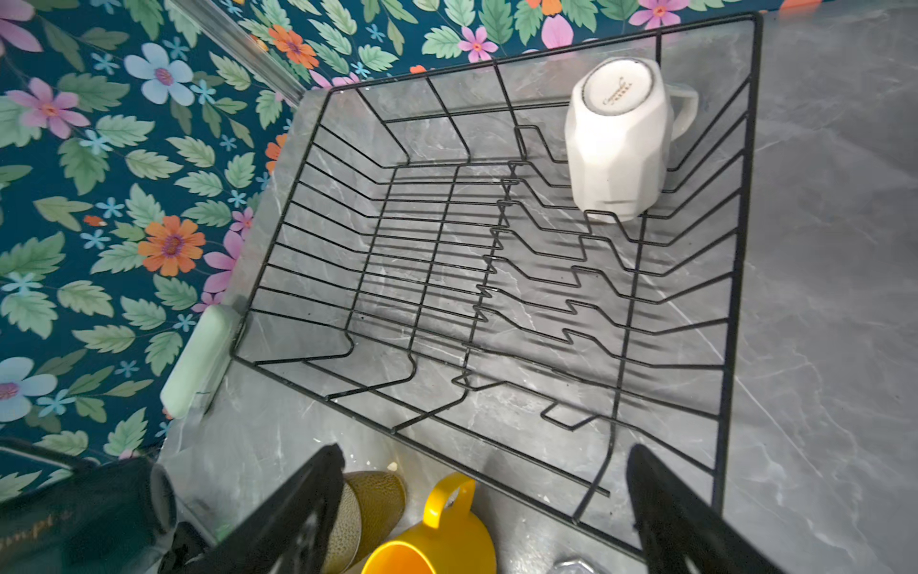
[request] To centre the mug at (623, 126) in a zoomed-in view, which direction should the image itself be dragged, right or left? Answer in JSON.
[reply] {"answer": "left"}
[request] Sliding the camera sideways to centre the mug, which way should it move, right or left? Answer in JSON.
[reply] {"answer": "right"}
